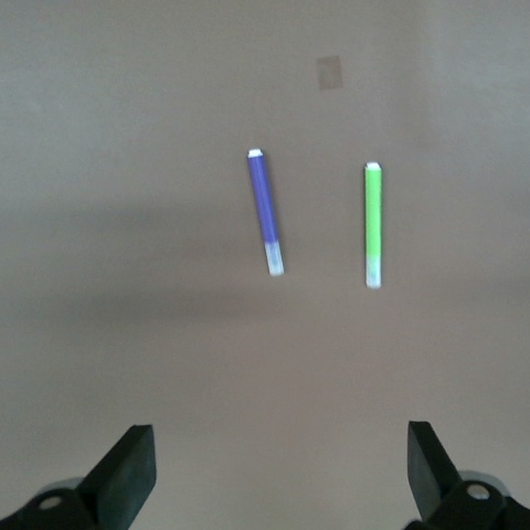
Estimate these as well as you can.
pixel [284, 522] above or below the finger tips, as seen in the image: below
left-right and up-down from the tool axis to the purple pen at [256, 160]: left 4.5 centimetres, up 14.9 centimetres
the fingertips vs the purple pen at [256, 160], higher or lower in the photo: lower
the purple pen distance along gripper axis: 28.4 centimetres
